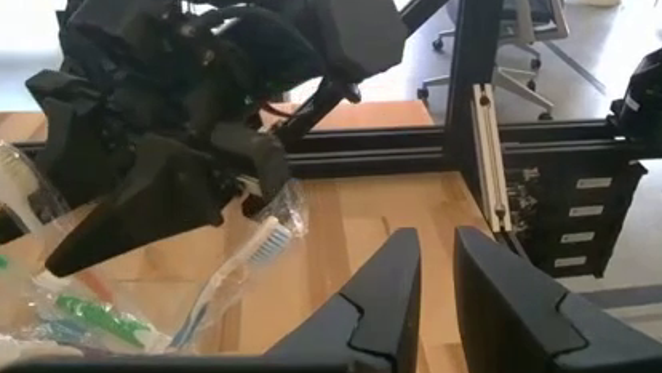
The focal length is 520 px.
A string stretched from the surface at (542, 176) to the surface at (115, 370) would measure sixty-one centimetres.
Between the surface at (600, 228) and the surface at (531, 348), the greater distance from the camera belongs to the surface at (600, 228).
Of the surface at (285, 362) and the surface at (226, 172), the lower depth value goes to the surface at (285, 362).
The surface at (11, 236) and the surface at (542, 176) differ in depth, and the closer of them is the surface at (11, 236).
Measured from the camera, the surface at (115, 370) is four centimetres away.
